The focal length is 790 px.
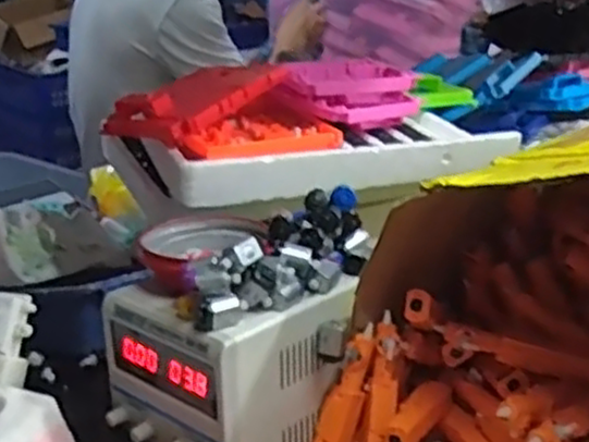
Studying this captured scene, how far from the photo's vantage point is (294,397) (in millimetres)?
538

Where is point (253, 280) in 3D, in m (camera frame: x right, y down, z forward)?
(-0.026, 0.038, 0.505)

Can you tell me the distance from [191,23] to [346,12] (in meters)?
0.628

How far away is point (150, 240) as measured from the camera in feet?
1.893

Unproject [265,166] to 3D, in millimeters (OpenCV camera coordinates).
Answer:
(-25, -47, 670)

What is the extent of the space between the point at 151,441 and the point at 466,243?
279 mm

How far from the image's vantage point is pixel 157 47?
1.255 meters

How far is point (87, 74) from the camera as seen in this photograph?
4.325ft

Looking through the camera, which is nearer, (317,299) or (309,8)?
(317,299)

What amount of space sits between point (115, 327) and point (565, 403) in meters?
0.311

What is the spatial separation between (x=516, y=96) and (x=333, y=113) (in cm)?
42.1

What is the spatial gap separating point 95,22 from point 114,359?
85.4 cm

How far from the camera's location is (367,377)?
555mm

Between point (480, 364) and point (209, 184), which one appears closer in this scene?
point (480, 364)

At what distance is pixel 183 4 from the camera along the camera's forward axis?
4.068ft

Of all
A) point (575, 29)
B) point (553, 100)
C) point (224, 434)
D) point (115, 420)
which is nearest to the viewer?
point (224, 434)

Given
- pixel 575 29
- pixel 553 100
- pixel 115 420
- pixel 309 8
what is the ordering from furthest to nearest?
pixel 309 8 → pixel 575 29 → pixel 553 100 → pixel 115 420

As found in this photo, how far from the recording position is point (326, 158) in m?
0.691

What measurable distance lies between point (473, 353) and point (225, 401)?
0.638 ft

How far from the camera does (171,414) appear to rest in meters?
0.538

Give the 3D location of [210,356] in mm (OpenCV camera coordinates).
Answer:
(-51, 82, 480)

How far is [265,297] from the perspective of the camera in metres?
0.512

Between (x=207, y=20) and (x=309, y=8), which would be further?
(x=309, y=8)
